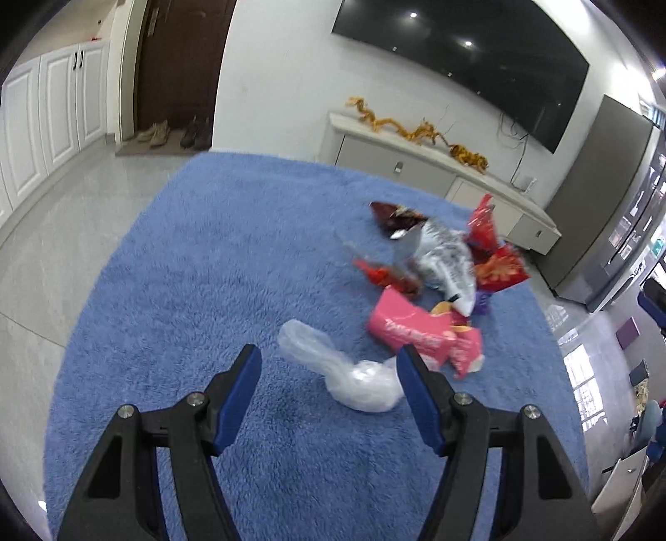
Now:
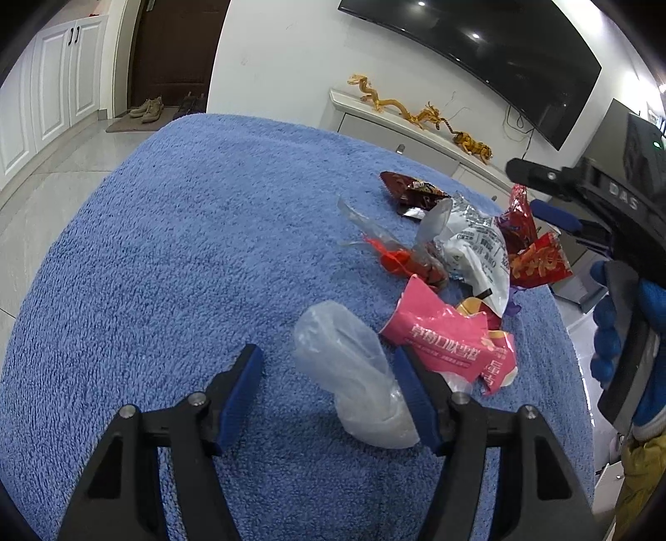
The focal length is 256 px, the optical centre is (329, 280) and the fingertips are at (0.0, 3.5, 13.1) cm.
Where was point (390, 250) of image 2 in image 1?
[373, 269]
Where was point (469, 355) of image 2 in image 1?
[432, 343]
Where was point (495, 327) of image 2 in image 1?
[461, 323]
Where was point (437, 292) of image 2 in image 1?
[413, 298]
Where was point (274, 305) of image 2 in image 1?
[289, 312]
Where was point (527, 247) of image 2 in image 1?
[490, 257]
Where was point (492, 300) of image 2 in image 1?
[460, 302]
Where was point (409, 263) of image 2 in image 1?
[388, 277]
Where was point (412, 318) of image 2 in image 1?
[386, 317]
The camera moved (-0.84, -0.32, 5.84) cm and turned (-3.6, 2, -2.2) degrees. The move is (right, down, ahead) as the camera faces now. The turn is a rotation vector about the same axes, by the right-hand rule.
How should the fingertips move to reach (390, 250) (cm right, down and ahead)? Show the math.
Same point in image 1: (373, 269)
Lens distortion: small
Without the rotation = (373, 269) rotated by (3.6, -2, 2.2) degrees = (365, 254)
Disparity in x = 365 - 390 = -25 px
Pixels from centre = 365 - 329 = 36 px
Depth = (focal length × move right - pixels from centre × move ahead) / disparity = (256 × (-0.84) - 36 × 5.84) / (-25) = (-215.04 - 210.24) / (-25) = -425.28 / (-25) = 17.0 cm
Right of the camera = (x - centre x) × depth / focal length = (390 - 329) × 17.0 / 256 = 4.1 cm
Down from the camera = (y - centre y) × depth / focal length = (250 - 280) × 17.0 / 256 = -2.0 cm
From the fingertips = (right, down, depth) - fingertips = (4.1, -2.0, 17.0) - (0.0, 3.5, 13.1) = (4.1, -5.5, 3.9) cm
Between the fingers? no
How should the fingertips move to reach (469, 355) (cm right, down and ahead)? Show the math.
Same point in image 1: (432, 343)
Lens distortion: too large to triangulate
Depth ≈ 12.3 cm
Right of the camera ≈ 7.8 cm
Down from the camera ≈ 4.2 cm
From the fingertips = (right, down, depth) - fingertips = (7.8, 4.2, 12.3) - (0.0, 3.5, 13.1) = (7.8, 0.7, -0.8) cm
Between the fingers? no
